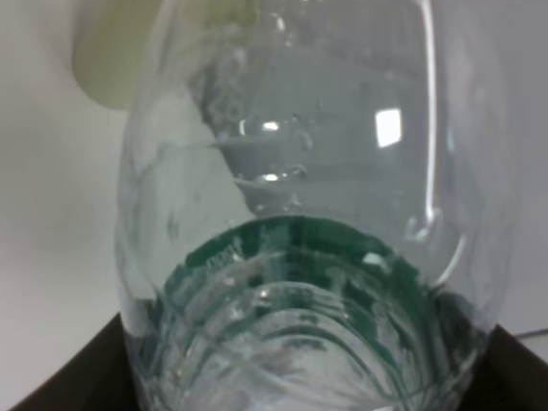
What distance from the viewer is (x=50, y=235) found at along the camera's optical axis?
0.319 metres

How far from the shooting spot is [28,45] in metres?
0.352

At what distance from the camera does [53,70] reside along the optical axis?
35.8 centimetres

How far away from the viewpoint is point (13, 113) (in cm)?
33.0

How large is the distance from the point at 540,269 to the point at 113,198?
0.985 ft

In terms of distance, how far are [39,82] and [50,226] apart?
0.298 ft

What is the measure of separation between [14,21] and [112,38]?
2.55 inches

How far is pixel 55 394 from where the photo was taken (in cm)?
10.1

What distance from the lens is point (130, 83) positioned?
356mm

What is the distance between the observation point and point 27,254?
30.7cm

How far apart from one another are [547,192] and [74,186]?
0.302 metres

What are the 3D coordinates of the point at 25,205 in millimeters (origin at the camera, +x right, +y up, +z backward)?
(-134, 0, -316)

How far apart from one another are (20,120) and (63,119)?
0.084 feet

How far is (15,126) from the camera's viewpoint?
0.328 meters

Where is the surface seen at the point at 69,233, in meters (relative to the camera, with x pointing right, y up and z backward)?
(-0.114, -0.016, -0.327)

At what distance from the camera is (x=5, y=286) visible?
293mm

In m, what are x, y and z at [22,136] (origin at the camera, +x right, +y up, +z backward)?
(-0.141, 0.039, -0.329)

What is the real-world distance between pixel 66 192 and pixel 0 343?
9.2cm
